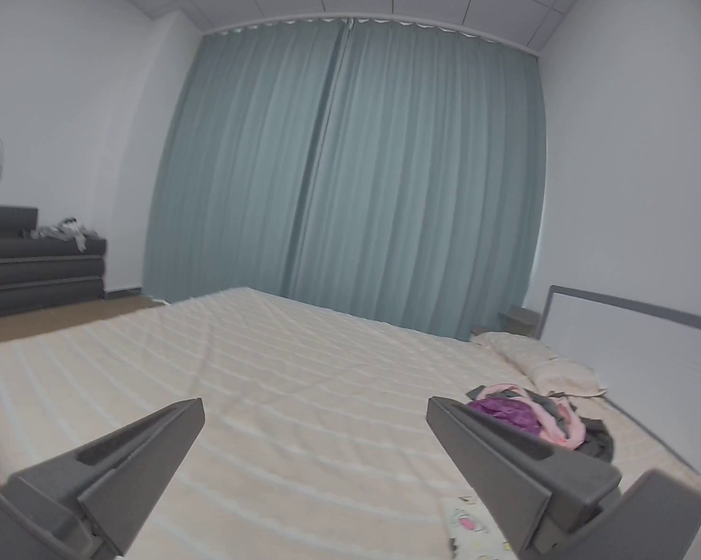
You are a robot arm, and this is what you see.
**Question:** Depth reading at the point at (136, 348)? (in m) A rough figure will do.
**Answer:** 0.5 m

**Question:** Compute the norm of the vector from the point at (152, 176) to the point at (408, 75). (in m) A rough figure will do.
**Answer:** 2.4 m

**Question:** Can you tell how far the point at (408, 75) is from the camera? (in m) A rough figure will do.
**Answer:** 1.6 m

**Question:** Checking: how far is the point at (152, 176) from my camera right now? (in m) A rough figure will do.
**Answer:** 1.7 m

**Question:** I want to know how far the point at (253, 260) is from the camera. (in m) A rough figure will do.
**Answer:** 1.7 m

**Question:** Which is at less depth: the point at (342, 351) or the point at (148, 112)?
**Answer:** the point at (342, 351)

